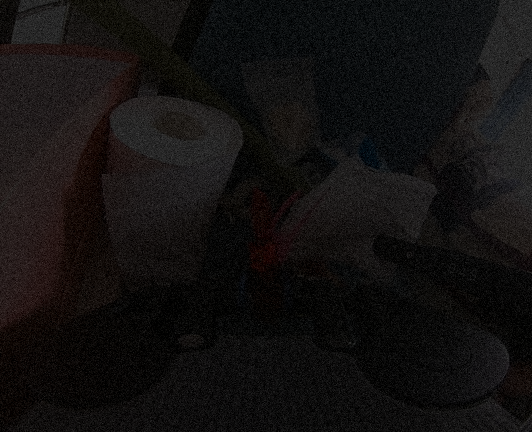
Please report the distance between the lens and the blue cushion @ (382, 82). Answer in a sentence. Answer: I'd estimate 25.1 cm.
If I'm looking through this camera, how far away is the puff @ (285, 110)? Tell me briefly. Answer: Looks like 23.6 cm.
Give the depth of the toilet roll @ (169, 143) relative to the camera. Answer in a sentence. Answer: The toilet roll @ (169, 143) sits about 13.7 cm away.
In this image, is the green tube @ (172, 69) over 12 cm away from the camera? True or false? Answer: true
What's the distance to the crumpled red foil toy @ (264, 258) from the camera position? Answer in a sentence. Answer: The crumpled red foil toy @ (264, 258) sits about 14.3 cm away.
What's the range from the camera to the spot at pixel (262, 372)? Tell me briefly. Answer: 5.0 cm or so.
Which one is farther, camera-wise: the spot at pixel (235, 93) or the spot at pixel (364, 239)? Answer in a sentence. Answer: It's the spot at pixel (235, 93).
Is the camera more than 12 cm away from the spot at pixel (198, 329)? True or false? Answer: false
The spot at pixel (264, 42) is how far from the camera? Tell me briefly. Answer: 20.4 cm from the camera.
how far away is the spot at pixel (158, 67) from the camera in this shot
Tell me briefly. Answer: Maybe 17.8 cm.
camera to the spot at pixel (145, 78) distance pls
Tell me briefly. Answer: Around 19.6 cm.
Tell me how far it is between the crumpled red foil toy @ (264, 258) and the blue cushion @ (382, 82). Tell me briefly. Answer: About 25.4 cm, straight-line.
